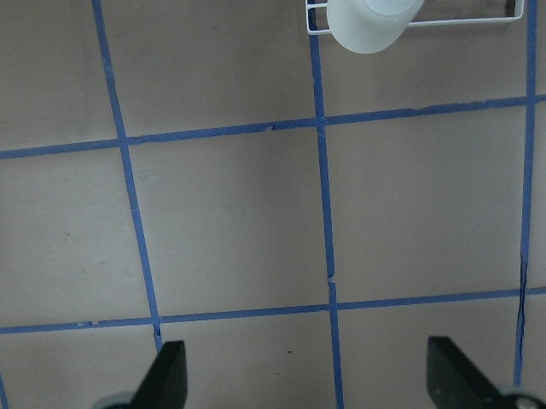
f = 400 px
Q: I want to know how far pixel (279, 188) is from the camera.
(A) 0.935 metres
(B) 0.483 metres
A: (B)
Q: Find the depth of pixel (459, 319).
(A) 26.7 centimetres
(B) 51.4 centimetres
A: (B)
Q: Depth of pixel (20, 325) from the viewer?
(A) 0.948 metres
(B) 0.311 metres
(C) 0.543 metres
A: (C)
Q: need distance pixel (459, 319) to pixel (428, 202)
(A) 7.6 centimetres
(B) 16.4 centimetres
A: (B)
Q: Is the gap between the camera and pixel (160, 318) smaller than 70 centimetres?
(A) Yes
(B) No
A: (A)
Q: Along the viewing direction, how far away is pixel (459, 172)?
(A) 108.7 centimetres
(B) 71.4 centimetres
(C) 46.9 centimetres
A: (C)
